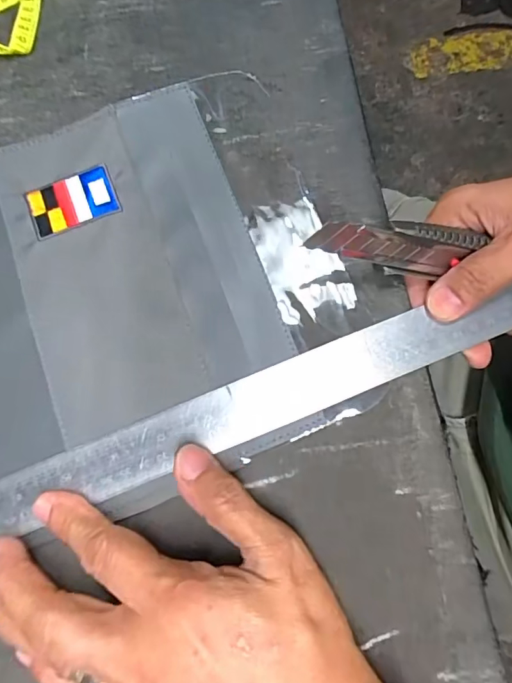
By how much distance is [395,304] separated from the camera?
253 millimetres

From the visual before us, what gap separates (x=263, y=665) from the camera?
19.9 centimetres

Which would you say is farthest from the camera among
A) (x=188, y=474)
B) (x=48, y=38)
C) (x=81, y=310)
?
(x=48, y=38)

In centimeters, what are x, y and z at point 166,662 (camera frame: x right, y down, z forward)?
(-3.3, 11.9, 19.7)

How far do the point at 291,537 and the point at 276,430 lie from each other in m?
0.049

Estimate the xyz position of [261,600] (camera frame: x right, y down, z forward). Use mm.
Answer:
(3, 103, 206)

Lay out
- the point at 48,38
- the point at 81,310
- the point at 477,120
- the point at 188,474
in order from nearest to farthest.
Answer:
the point at 188,474 < the point at 81,310 < the point at 48,38 < the point at 477,120

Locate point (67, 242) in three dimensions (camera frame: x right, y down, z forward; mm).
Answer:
(-108, -58, 263)

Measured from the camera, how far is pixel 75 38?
0.287 meters

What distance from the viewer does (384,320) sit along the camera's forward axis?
25.1 cm

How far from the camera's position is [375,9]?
1273 millimetres

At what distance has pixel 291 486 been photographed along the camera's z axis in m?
0.247

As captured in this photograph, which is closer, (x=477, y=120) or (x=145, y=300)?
(x=145, y=300)

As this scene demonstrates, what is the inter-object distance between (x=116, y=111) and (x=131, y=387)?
165mm

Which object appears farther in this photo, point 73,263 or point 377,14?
point 377,14

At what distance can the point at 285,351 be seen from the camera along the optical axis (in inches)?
9.93

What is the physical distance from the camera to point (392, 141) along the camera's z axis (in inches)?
47.21

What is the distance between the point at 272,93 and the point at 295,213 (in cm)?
8.3

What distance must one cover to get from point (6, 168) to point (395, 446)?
273 millimetres

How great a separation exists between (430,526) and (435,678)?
0.205 feet

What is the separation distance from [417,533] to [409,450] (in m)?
0.039

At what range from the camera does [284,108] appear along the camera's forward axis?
0.271 metres

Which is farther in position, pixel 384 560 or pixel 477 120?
pixel 477 120
